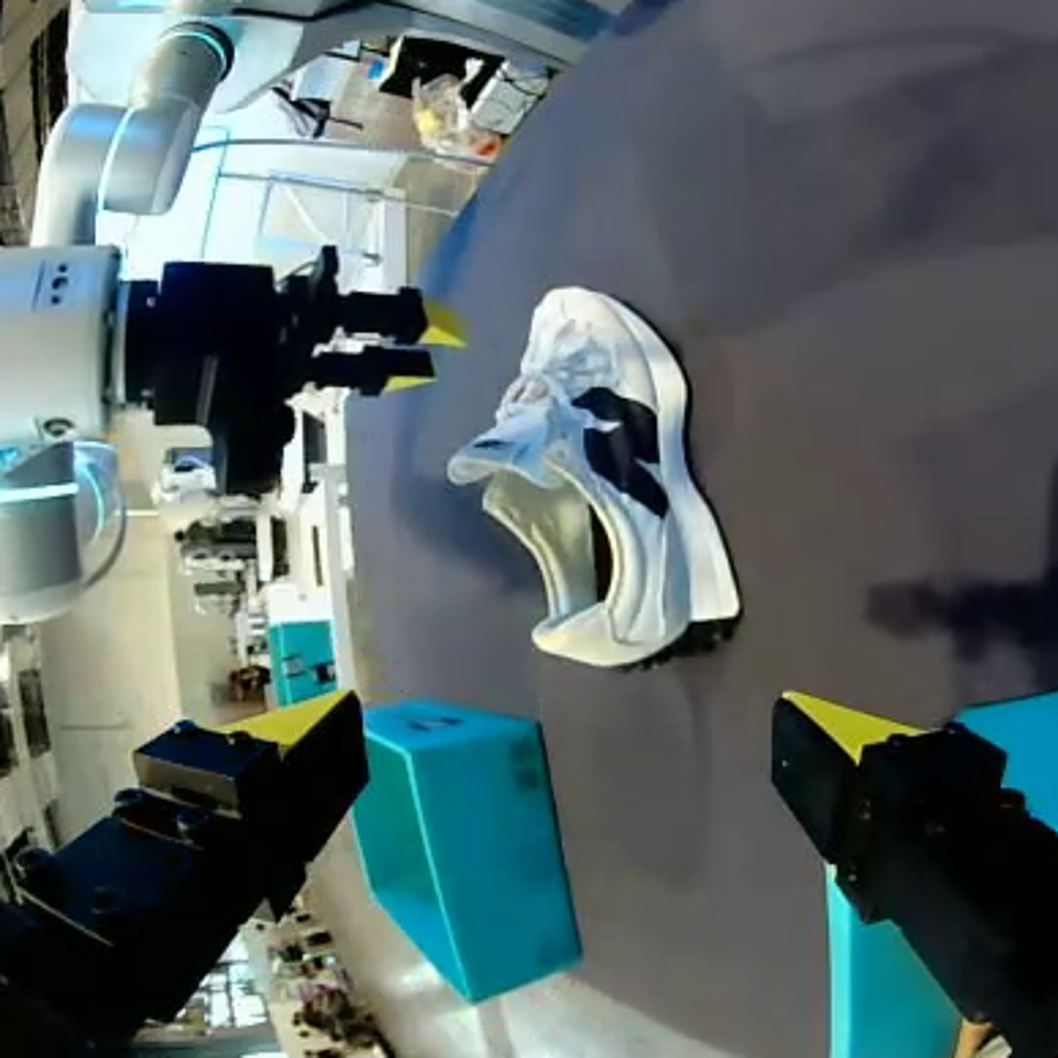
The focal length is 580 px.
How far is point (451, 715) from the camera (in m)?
0.645
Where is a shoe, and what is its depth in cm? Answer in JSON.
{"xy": [584, 470], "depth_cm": 33.1}
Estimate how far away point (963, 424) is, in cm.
23.4
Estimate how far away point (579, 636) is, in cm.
31.5
